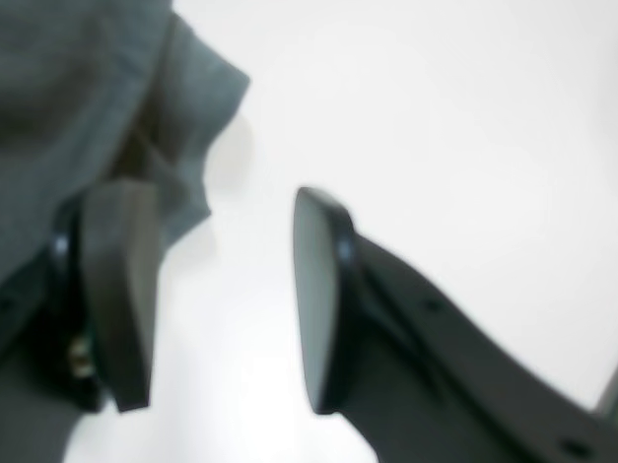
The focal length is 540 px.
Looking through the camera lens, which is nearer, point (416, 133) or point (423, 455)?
point (423, 455)

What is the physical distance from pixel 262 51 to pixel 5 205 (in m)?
0.089

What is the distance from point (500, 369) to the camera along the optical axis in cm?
6.9

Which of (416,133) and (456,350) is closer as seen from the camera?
(456,350)

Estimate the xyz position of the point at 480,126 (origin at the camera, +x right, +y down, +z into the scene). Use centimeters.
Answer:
(6.0, -3.7, 20.9)

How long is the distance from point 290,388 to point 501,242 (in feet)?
0.324

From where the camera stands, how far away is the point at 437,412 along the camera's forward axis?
0.069m

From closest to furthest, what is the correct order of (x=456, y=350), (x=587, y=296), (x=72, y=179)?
(x=456, y=350), (x=72, y=179), (x=587, y=296)

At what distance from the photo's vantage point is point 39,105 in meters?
0.129

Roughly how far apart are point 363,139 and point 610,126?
11.7 cm

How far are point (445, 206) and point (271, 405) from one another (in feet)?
0.307

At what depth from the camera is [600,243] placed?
243 mm

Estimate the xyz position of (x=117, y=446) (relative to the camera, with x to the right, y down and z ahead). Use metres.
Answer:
(-0.057, 0.065, 0.152)

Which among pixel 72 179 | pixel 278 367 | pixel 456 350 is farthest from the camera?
pixel 278 367

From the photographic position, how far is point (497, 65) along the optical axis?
0.212 m

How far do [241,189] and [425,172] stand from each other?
6.9 cm

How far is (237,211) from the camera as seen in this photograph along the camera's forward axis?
16.6 cm

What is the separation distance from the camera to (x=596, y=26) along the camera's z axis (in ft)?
0.769

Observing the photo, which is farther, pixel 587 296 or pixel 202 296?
pixel 587 296

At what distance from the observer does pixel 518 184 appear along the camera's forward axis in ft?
0.722

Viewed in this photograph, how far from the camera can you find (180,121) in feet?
0.461

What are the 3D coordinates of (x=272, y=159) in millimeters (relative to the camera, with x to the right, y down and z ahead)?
(-12, -22, 171)
